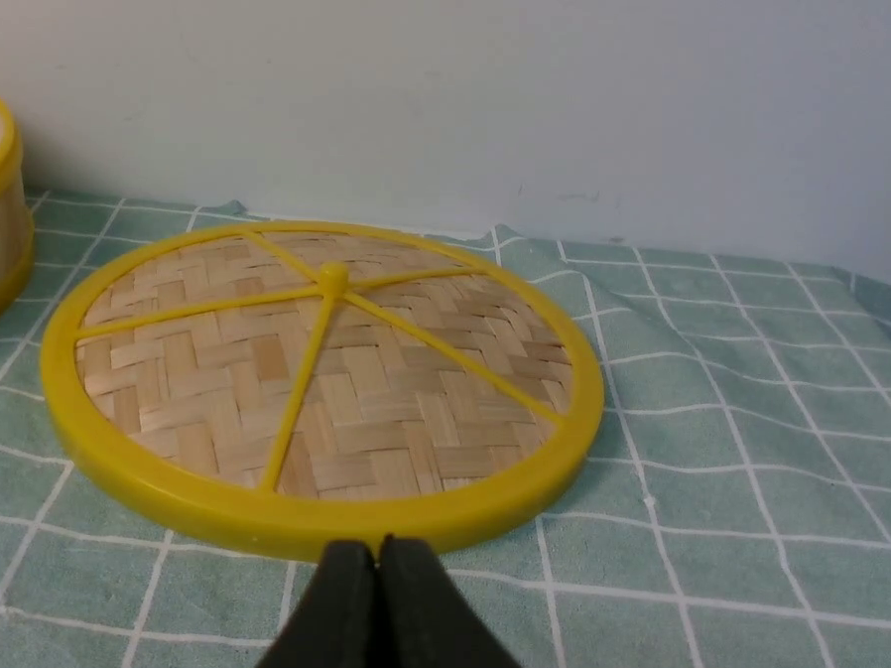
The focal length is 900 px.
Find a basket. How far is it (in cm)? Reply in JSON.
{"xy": [321, 385], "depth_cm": 37.0}
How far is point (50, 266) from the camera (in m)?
0.494
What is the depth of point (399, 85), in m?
0.524
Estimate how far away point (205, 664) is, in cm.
28.9
